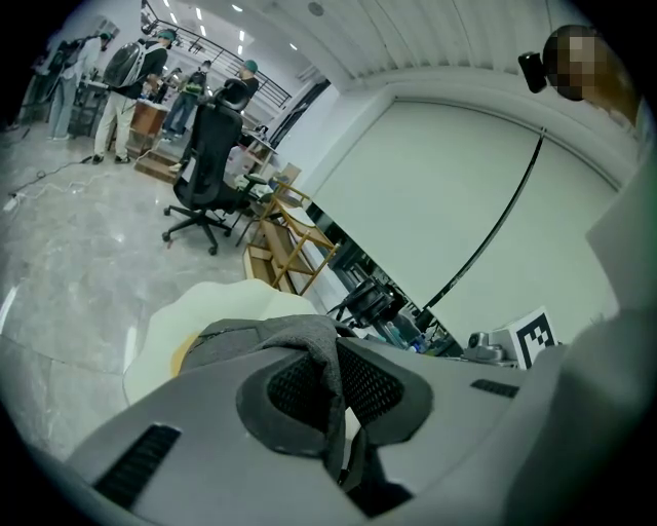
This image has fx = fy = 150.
- more distant of point (431, 292) / the seat at pixel (200, 303): point (431, 292)
- measured distance point (431, 292) to the seat at pixel (200, 303) (cm): 121
- point (323, 152) vs point (341, 285) farther: point (323, 152)
- farther one between point (316, 149) and point (283, 201): point (316, 149)
